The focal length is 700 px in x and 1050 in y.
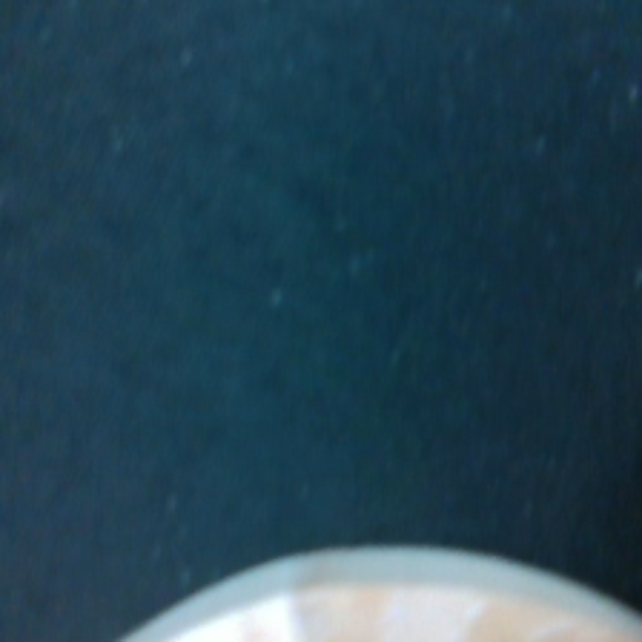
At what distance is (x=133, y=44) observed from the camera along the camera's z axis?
0.070 m

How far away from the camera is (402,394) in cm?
7.1

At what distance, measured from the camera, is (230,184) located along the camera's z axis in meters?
0.070

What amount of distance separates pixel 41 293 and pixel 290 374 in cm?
2.6

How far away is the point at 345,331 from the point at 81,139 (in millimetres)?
29

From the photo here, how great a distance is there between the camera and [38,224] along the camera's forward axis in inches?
2.79

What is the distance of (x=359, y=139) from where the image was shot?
70 mm

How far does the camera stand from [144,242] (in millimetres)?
71

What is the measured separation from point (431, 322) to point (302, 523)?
0.062ft

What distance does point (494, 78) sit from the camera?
6.9 cm

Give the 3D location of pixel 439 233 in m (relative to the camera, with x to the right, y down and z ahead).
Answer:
(0.011, -0.006, 0.070)

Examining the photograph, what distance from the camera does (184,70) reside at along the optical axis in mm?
70

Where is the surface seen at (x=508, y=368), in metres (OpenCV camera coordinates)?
(0.018, 0.003, 0.071)

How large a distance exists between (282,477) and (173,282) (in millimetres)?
17

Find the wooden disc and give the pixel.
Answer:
(388,609)
